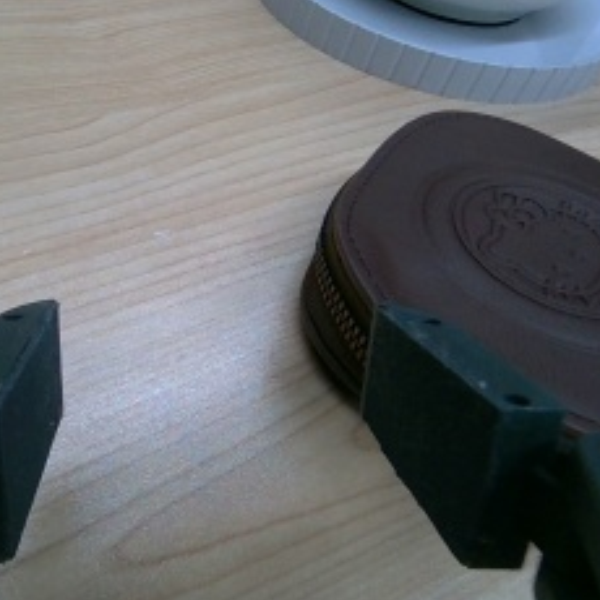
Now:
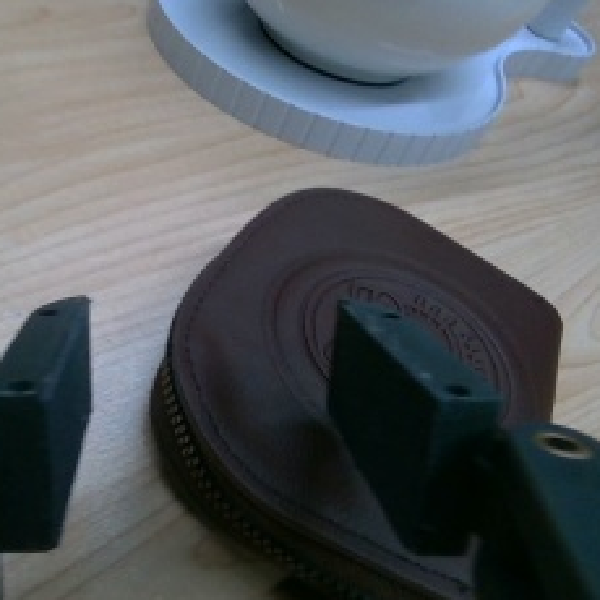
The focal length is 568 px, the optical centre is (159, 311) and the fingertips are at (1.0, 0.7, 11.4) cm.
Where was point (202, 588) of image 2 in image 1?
[361, 467]
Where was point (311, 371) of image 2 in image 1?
[474, 270]
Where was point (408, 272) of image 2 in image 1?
[550, 181]
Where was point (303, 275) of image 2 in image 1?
[446, 183]
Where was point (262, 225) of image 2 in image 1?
[392, 149]
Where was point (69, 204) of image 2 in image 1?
[201, 141]
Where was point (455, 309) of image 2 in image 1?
out of view
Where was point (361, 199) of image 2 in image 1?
[490, 120]
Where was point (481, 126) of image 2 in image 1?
out of view
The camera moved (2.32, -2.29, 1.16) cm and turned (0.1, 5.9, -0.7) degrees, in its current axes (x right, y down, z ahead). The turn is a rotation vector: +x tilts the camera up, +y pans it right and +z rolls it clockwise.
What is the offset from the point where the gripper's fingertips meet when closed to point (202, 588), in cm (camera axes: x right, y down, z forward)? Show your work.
Match in image 1: (361, 467)
Lens distortion: small
With the camera's turn undone = (361, 467) rotated by (-0.1, -5.9, 0.7) degrees = (295, 465)
Shift in y = 465 - 588 = -123 px
Pixels from centre = 465 - 311 = 154 px
Depth = (focal length × move down - pixels from centre × move ahead) / shift = (568 × (-2.29) - 154 × 1.16) / (-123) = (-1300.72 - 178.64) / (-123) = -1479.36 / (-123) = 12.0 cm
Right of the camera = (x - centre x) × depth / focal length = (202 - 159) × 12.0 / 568 = 0.9 cm
Down from the camera = (y - centre y) × depth / focal length = (588 - 311) × 12.0 / 568 = 5.9 cm
From the fingertips = (right, down, depth) - fingertips = (0.9, 5.9, 12.0) - (1.0, 0.7, 11.4) = (-0.1, 5.2, 0.6) cm
If I closed now, would that point be between the fingertips? no
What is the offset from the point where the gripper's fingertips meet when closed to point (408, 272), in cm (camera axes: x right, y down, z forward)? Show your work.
Match in image 1: (550, 181)
Lens distortion: small
With the camera's turn undone = (550, 181) rotated by (-0.1, -5.9, 0.7) degrees = (471, 194)
Shift in y = 194 - 272 = -78 px
Pixels from centre = 194 - 311 = -117 px
Depth = (focal length × move down - pixels from centre × move ahead) / shift = (568 × (-2.29) - (-117) × 1.16) / (-78) = (-1300.72 - (-135.72)) / (-78) = -1165 / (-78) = 14.9 cm
Right of the camera = (x - centre x) × depth / focal length = (408 - 159) × 14.9 / 568 = 6.5 cm
Down from the camera = (y - centre y) × depth / focal length = (272 - 311) × 14.9 / 568 = -1.0 cm
From the fingertips = (right, down, depth) - fingertips = (6.5, -1.0, 14.9) - (1.0, 0.7, 11.4) = (5.5, -1.7, 3.5) cm
If I closed now, would that point be between the fingertips? no
